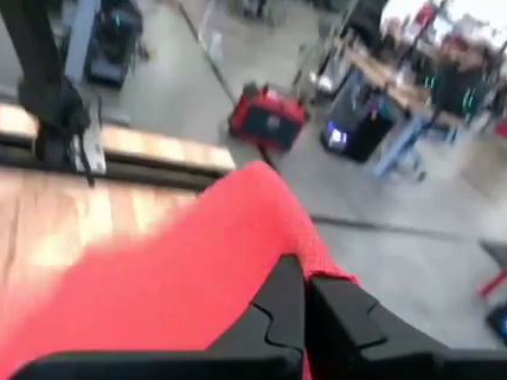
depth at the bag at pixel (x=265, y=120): 271 centimetres
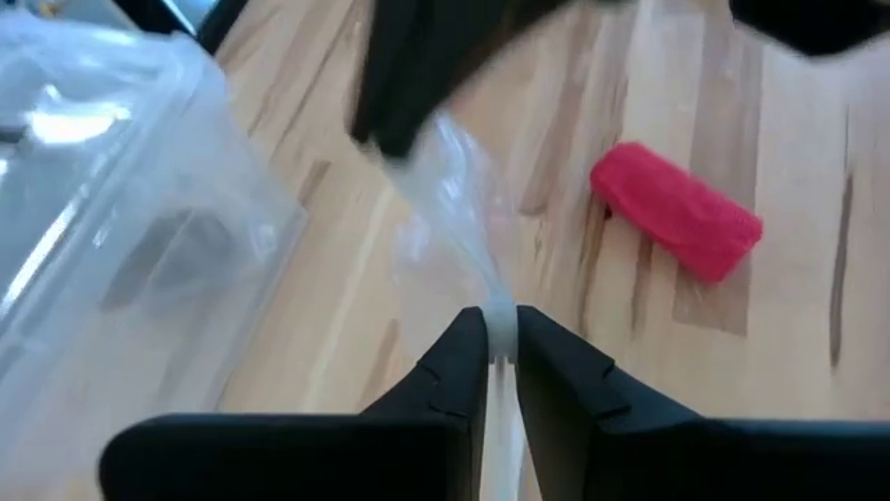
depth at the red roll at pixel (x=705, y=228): 28 centimetres
